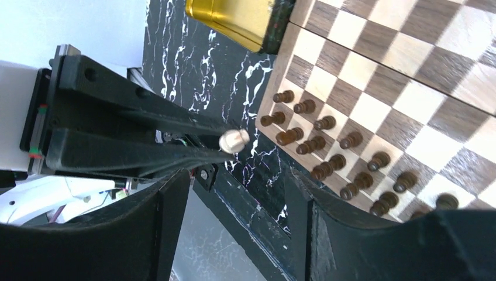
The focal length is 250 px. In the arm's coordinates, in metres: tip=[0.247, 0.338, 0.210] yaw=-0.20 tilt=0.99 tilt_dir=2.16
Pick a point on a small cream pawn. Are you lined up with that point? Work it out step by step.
Small cream pawn: at (233, 140)
Spot straight below the gripper: (349, 135)
Error right in the image ≈ -0.034 m
Error up in the image ≈ 0.010 m
Image right, in the arm's axes = (cos(yaw), sin(yaw)) = (cos(-0.20), sin(-0.20)) = (0.980, -0.199)
Image up, in the arm's axes = (-sin(yaw), cos(yaw)) = (0.199, 0.980)
Move = error right × image right + error up × image up = -0.034 × (0.980, -0.199) + 0.010 × (0.199, 0.980) = (-0.031, 0.017) m
New position = tip + move = (0.247, 0.338) + (-0.031, 0.017) = (0.216, 0.355) m
Distance to move = √((-0.031)² + 0.017²) = 0.035 m
Lined up (within 0.02 m)? 0.035 ≥ 0.02, so no
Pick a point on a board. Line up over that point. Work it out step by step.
Board: at (434, 133)
Spot straight below the gripper: (349, 135)
Error right in the image ≈ 0.065 m
Error up in the image ≈ 0.009 m
Image right, in the arm's axes = (cos(yaw), sin(yaw)) = (cos(-0.20), sin(-0.20)) = (0.980, -0.199)
Image up, in the arm's axes = (-sin(yaw), cos(yaw)) = (0.199, 0.980)
Move = error right × image right + error up × image up = 0.065 × (0.980, -0.199) + 0.009 × (0.199, 0.980) = (0.065, -0.004) m
New position = tip + move = (0.247, 0.338) + (0.065, -0.004) = (0.312, 0.334) m
Distance to move = √(0.065² + (-0.004)²) = 0.065 m
Already lined up (within 0.02 m)? 0.065 ≥ 0.02, so no
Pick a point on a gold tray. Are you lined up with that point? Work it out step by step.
Gold tray: at (238, 17)
Spot straight below the gripper: (349, 135)
Error right in the image ≈ -0.194 m
Error up in the image ≈ 0.141 m
Image right, in the arm's axes = (cos(yaw), sin(yaw)) = (cos(-0.20), sin(-0.20)) = (0.980, -0.199)
Image up, in the arm's axes = (-sin(yaw), cos(yaw)) = (0.199, 0.980)
Move = error right × image right + error up × image up = -0.194 × (0.980, -0.199) + 0.141 × (0.199, 0.980) = (-0.162, 0.177) m
New position = tip + move = (0.247, 0.338) + (-0.162, 0.177) = (0.085, 0.515) m
Distance to move = √((-0.162)² + 0.177²) = 0.240 m
Lined up (within 0.02 m)? 0.240 ≥ 0.02, so no
